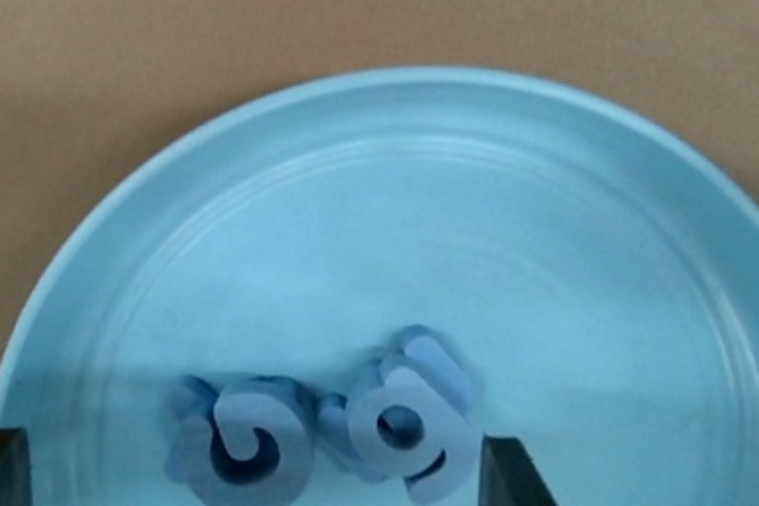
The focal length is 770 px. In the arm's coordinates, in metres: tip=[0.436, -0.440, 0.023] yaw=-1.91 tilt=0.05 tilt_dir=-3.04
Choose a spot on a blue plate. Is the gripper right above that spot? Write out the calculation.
Blue plate: at (639, 331)
Where the gripper would land: (258, 447)
Error right in the picture ≈ 0.093 m
Error up in the picture ≈ 0.021 m
Picture right, in the arm's axes = (cos(yaw), sin(yaw)) = (cos(-1.91), sin(-1.91)) = (-0.333, -0.943)
Picture up, in the arm's axes = (-sin(yaw), cos(yaw)) = (0.943, -0.333)
Move = error right × picture right + error up × picture up = 0.093 × (-0.333, -0.943) + 0.021 × (0.943, -0.333) = (-0.011, -0.095) m
Target = tip + move = (0.436, -0.440) + (-0.011, -0.095) = (0.425, -0.535) m
Length of the move = √((-0.011)² + (-0.095)²) = 0.096 m
Lined up (within 0.02 m)? 0.096 ≥ 0.02, so no
